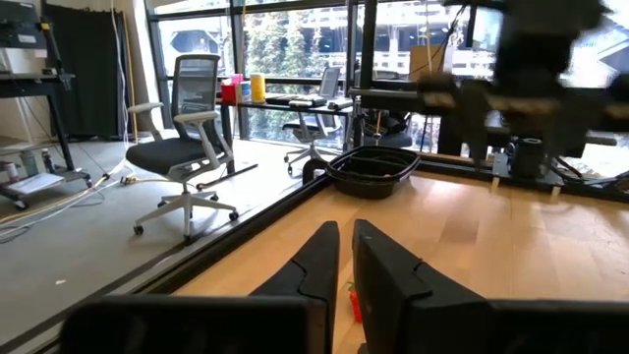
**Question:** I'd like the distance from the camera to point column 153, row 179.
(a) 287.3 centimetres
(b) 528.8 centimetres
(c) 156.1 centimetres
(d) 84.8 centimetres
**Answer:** (a)

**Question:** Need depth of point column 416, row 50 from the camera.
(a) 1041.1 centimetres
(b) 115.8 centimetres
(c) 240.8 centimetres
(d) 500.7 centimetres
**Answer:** (b)

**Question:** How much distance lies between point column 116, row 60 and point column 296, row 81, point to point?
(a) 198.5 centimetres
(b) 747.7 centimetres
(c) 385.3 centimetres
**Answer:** (a)

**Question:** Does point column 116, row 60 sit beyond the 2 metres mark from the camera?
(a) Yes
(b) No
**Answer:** (a)

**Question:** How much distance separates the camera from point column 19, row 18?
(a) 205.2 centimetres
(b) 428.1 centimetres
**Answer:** (a)

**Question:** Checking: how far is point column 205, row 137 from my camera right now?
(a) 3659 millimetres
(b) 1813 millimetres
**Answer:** (b)

